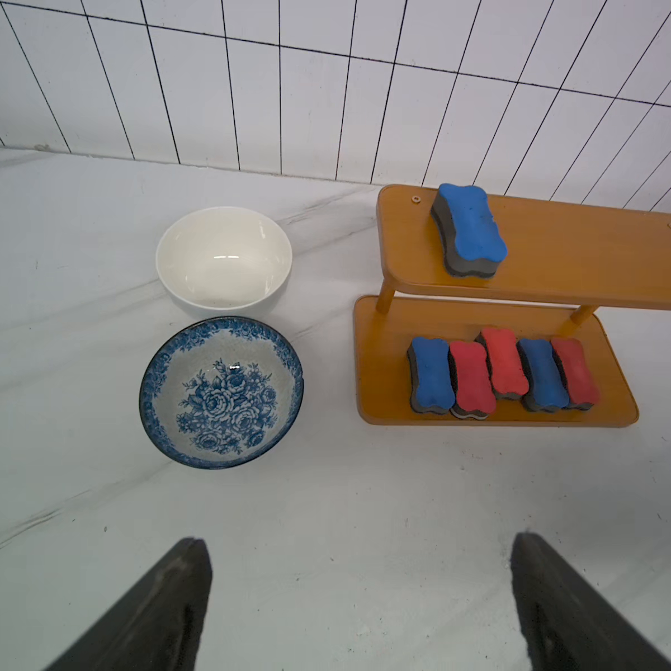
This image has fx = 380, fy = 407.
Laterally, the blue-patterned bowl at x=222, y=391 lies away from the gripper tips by 4 inches left.
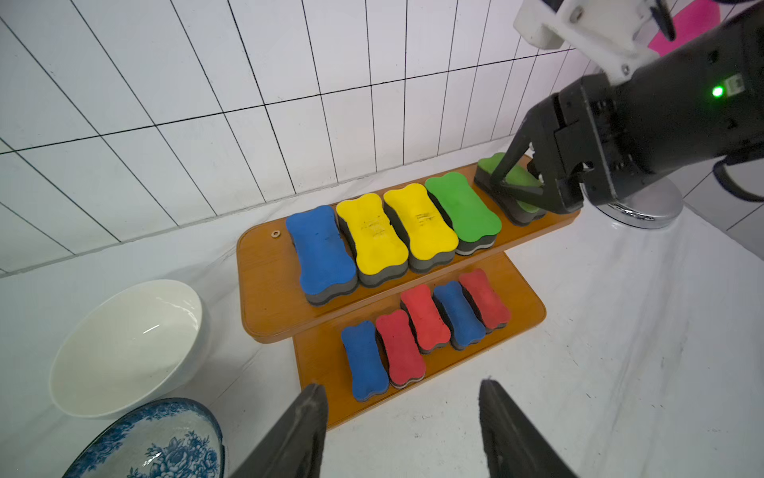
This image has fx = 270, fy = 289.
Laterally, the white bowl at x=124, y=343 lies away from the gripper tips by 11 inches left.
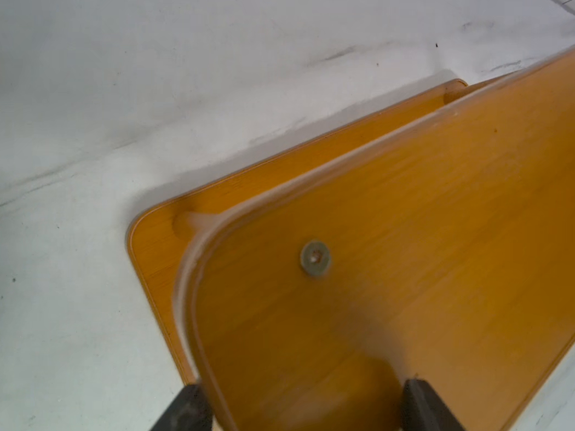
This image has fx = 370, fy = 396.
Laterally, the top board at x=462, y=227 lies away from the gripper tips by 2 inches right.
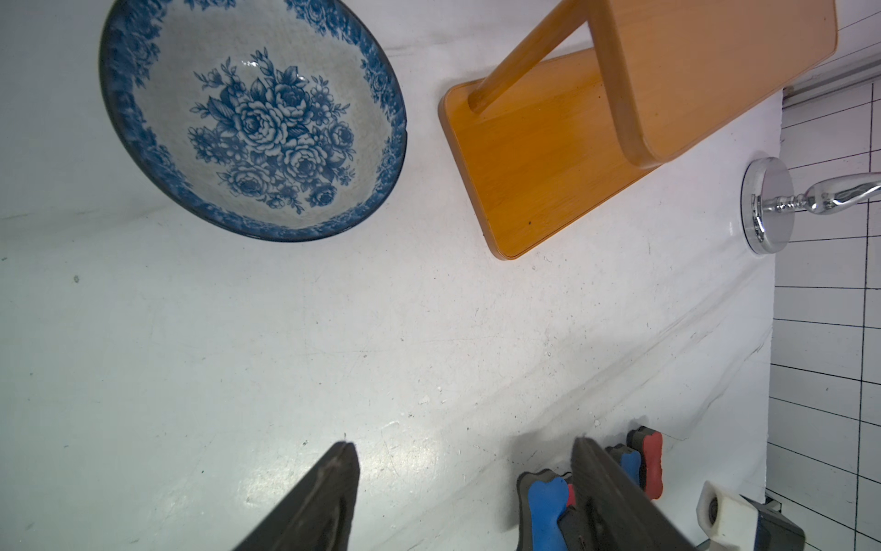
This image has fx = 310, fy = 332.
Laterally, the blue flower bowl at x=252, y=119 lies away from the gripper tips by 5 inches left.
